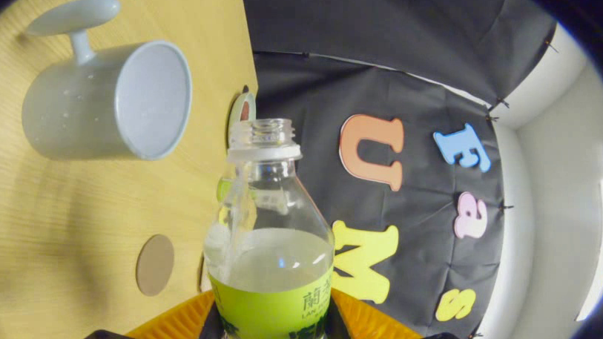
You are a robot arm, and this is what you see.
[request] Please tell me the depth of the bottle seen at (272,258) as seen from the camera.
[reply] 0.092 meters
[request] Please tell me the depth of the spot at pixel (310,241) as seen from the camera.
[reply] 0.100 meters
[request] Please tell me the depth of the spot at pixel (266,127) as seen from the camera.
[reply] 0.105 meters
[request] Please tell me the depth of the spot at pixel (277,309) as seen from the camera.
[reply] 0.087 meters
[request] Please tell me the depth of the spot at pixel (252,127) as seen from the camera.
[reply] 0.105 meters
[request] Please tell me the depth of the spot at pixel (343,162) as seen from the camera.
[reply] 0.853 meters
